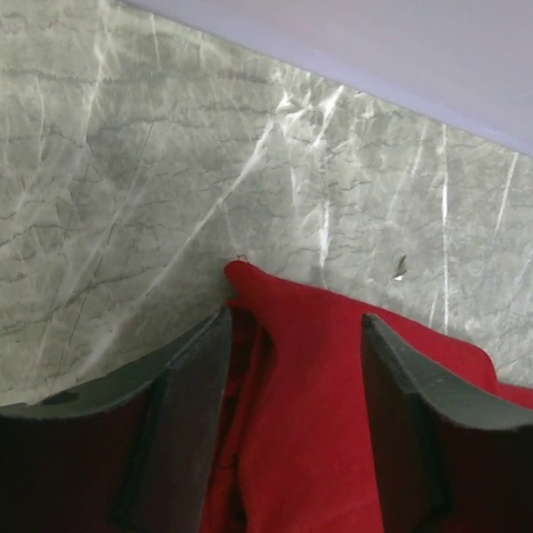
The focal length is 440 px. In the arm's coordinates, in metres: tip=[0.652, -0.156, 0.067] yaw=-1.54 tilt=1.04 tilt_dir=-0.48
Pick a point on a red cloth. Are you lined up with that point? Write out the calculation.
Red cloth: pixel (293, 471)
Spot straight below the gripper: (262, 314)
Offset right in the image ≈ 0.016 m
Offset up in the image ≈ -0.067 m
Image right, in the arm's axes = (cos(yaw), sin(yaw)) = (cos(-1.54), sin(-1.54)) = (0.031, -1.000)
Image up, in the arm's axes = (-sin(yaw), cos(yaw)) = (1.000, 0.031)
Move = offset right × image right + offset up × image up = 0.016 × (0.031, -1.000) + (-0.067) × (1.000, 0.031) = (-0.067, -0.018) m
New position = tip + move = (0.652, -0.156) + (-0.067, -0.018) = (0.585, -0.174) m
Length of the move = √((-0.067)² + (-0.018)²) = 0.069 m
Lined up (within 0.02 m)? 0.069 ≥ 0.02, so no
